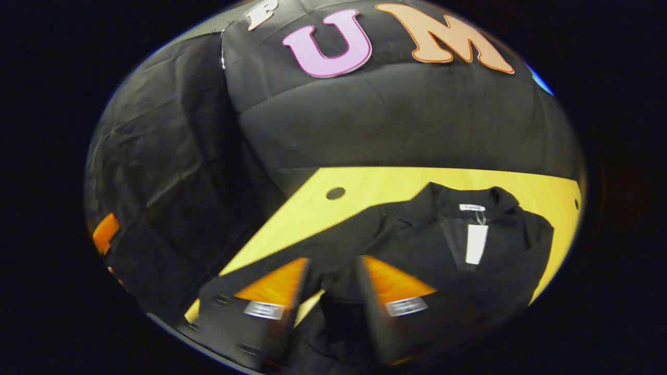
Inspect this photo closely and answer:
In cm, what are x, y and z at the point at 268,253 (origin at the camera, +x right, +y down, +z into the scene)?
(-13.3, 12.1, 34.0)

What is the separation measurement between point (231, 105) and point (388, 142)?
79.0 centimetres

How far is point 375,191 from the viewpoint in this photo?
0.414 metres

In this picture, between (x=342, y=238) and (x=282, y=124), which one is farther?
(x=282, y=124)

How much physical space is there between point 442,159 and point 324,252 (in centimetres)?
46.2

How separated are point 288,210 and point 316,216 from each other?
0.101 metres

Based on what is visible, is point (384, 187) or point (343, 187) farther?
point (343, 187)

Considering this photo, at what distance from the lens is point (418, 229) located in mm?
264

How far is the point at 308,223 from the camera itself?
15.39 inches

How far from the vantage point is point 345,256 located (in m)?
0.269

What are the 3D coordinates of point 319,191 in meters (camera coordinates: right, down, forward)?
(-0.029, -0.042, 0.500)

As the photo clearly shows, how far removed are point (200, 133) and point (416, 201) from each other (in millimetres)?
803

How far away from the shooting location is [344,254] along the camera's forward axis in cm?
27.3

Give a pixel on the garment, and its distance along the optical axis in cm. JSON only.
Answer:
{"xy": [417, 245], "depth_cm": 23.9}

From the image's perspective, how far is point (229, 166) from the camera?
0.717 meters

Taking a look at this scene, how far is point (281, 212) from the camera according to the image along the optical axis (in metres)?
0.467

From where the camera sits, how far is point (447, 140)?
38.3 centimetres
